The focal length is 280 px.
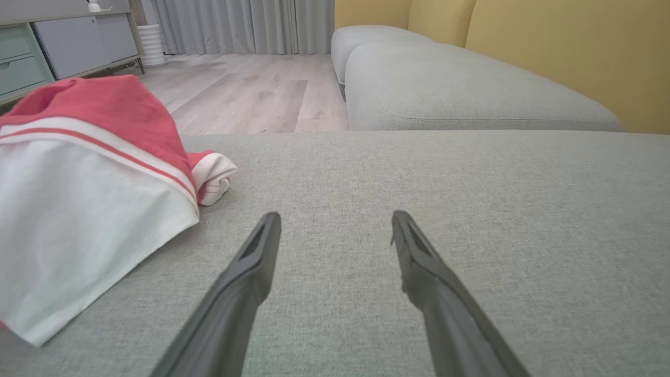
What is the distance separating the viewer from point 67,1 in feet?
6.47

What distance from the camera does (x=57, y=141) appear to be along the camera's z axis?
160 mm

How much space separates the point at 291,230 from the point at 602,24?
0.98 m

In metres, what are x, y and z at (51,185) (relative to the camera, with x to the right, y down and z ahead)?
(-0.163, -0.002, 0.155)

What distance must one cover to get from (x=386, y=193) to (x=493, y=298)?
0.12 m

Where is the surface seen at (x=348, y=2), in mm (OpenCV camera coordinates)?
(120, -1625, 2463)

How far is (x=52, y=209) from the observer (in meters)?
0.15

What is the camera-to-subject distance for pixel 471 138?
1.179 feet

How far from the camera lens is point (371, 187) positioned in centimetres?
25.5

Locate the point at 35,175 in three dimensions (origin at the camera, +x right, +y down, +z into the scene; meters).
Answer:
(-0.169, -0.007, 0.151)

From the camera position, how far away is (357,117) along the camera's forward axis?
0.88 metres

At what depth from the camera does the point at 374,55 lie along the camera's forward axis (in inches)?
41.90

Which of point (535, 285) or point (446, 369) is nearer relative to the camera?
point (446, 369)

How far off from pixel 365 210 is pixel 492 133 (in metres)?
0.26

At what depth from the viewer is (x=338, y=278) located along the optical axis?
0.17 metres

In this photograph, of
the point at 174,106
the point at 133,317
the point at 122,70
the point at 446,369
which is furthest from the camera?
the point at 122,70

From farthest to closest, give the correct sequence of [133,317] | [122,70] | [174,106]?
[122,70] > [174,106] > [133,317]

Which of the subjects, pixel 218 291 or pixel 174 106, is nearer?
pixel 218 291

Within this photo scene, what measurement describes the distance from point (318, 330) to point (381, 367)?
0.04 meters

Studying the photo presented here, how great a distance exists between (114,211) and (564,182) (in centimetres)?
36.4

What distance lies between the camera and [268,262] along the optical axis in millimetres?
85

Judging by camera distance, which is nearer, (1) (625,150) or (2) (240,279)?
(2) (240,279)

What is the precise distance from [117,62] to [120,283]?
267.3cm
